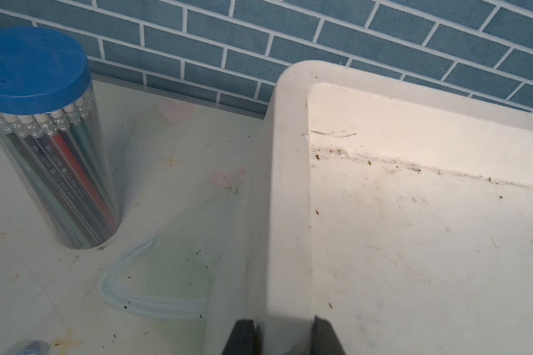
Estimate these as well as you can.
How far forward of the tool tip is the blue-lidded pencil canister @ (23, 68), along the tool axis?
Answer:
~13.4 cm.
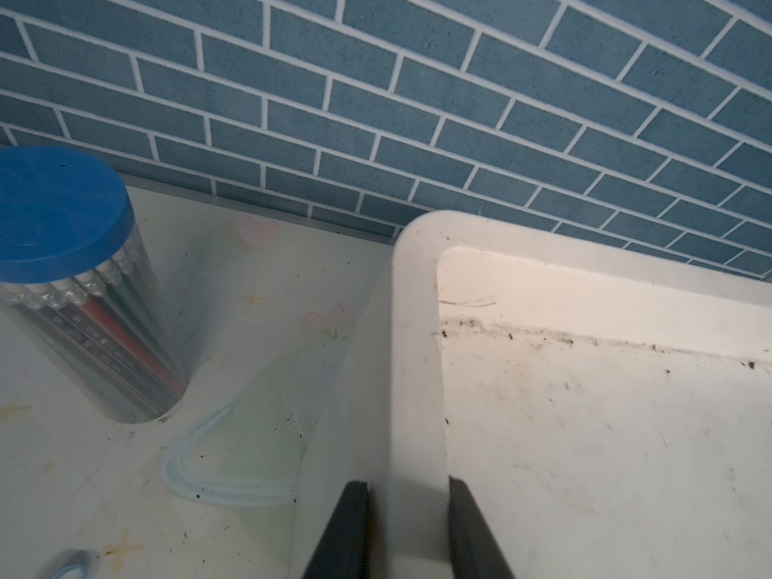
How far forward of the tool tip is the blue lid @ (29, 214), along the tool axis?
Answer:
~9.0 cm.
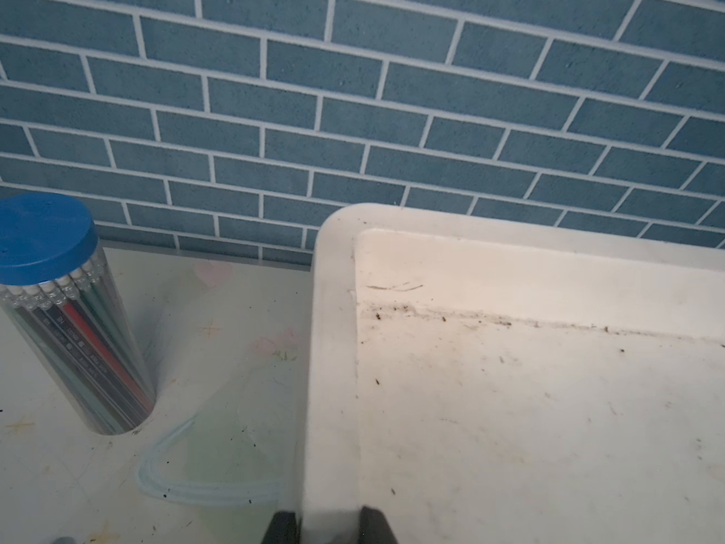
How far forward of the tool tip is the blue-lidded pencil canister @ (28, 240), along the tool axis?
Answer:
~14.7 cm.
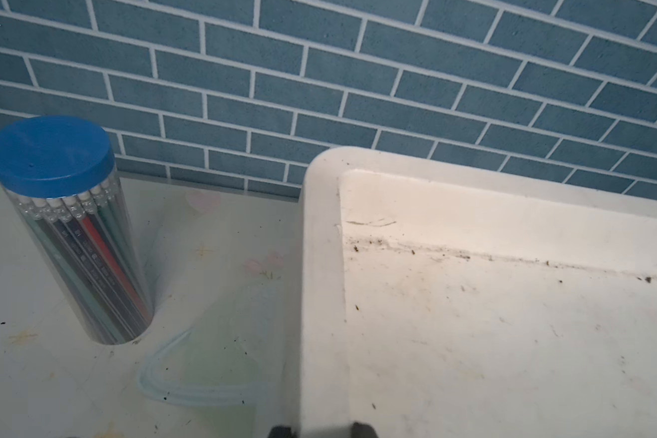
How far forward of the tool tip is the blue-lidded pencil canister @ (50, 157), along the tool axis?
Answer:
~15.2 cm.
